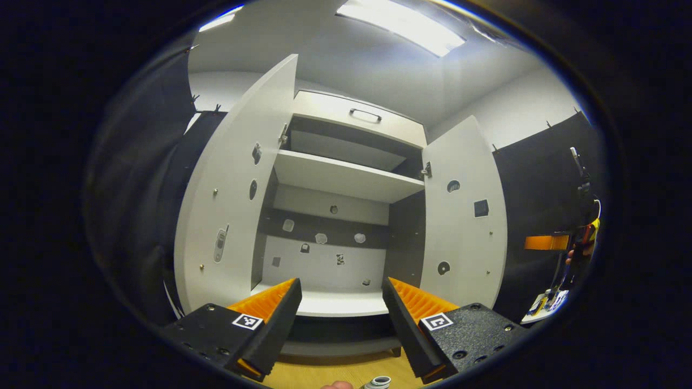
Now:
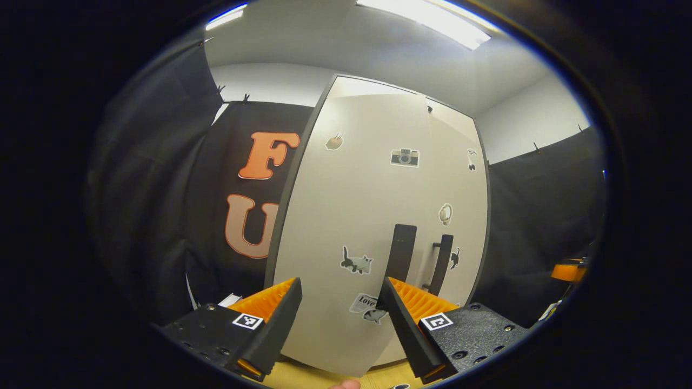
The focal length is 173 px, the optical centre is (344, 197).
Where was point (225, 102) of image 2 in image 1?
[197, 112]
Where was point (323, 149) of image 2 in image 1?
moved
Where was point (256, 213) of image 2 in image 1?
hidden
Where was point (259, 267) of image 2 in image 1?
hidden
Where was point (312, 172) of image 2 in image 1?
moved
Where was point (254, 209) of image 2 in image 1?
hidden
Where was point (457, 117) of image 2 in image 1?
[409, 123]
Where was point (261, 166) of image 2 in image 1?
hidden
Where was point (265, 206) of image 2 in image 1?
hidden
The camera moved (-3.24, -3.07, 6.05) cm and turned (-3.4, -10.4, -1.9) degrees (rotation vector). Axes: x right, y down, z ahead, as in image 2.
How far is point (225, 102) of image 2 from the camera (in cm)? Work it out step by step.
Same point in image 1: (197, 112)
Lens distortion: too large to triangulate
Estimated depth ≈ 75.5 cm
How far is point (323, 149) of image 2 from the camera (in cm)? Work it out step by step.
Same point in image 1: it moved, so can't triangulate
Estimated depth ≈ 35.3 cm
